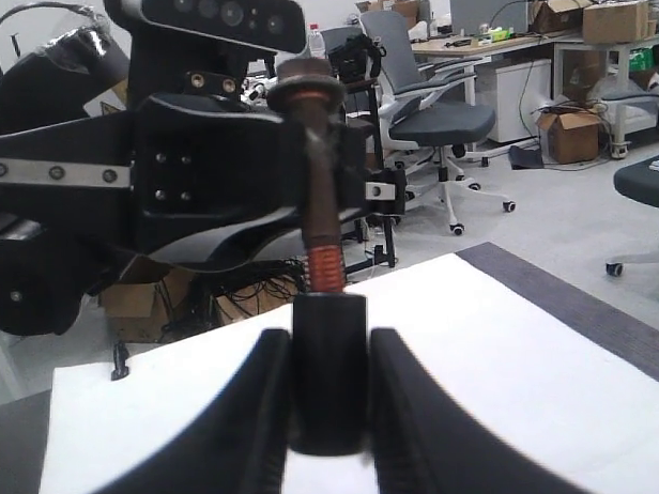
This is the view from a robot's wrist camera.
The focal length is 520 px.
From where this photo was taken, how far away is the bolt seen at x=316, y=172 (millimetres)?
Approx. 126 millimetres
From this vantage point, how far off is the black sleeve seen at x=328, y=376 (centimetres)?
Approx. 11.0 centimetres
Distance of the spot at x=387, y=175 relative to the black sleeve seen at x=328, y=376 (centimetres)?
Approx. 13.5 centimetres
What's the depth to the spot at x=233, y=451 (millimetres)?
Approx. 72 millimetres
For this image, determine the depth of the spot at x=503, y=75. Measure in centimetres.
Approx. 337.7 centimetres
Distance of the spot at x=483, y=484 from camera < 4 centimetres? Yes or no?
No
